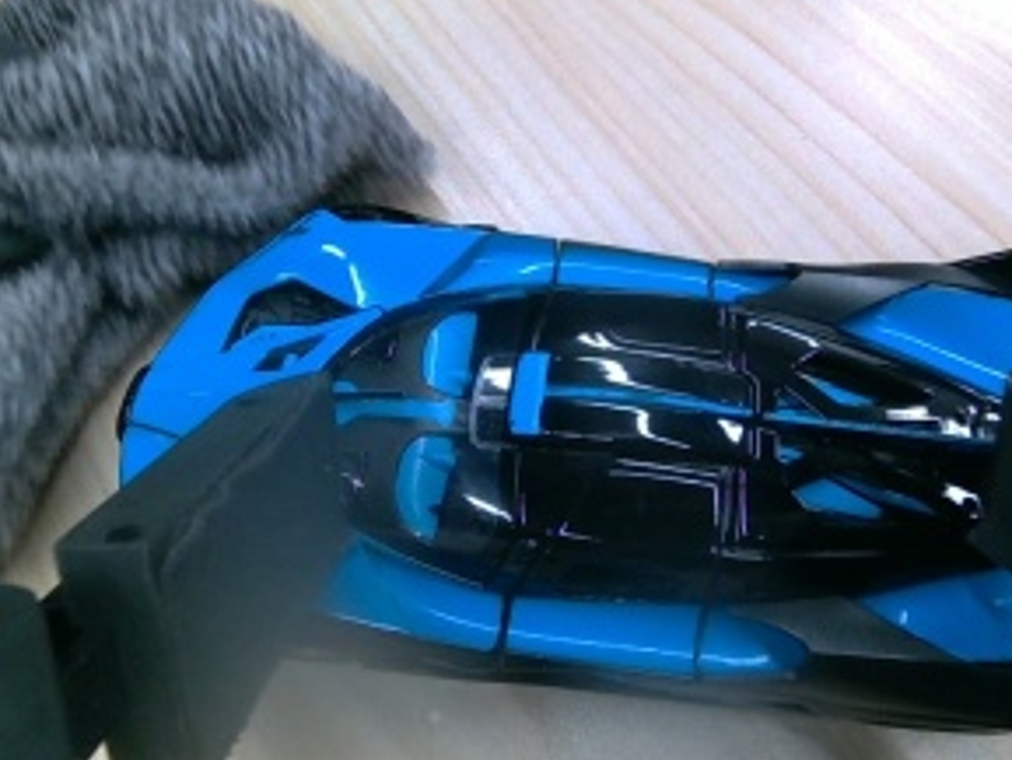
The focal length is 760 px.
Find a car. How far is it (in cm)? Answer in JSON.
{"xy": [663, 446], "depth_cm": 9.7}
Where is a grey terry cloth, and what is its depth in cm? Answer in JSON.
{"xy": [145, 145], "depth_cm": 12.8}
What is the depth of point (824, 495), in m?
0.096
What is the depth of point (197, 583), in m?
0.061
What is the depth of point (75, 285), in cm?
12.5
